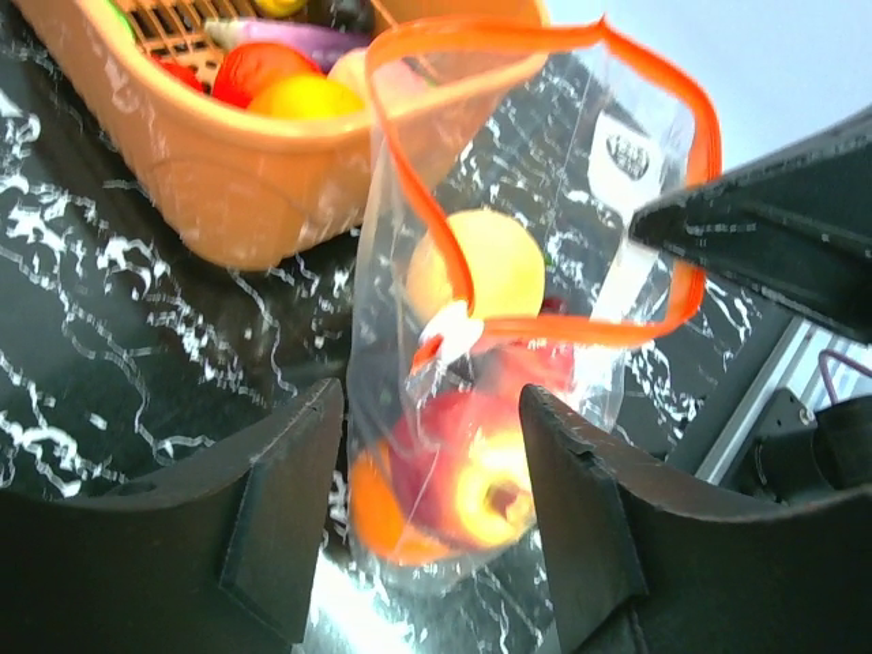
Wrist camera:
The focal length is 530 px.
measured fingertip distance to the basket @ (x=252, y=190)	188mm.
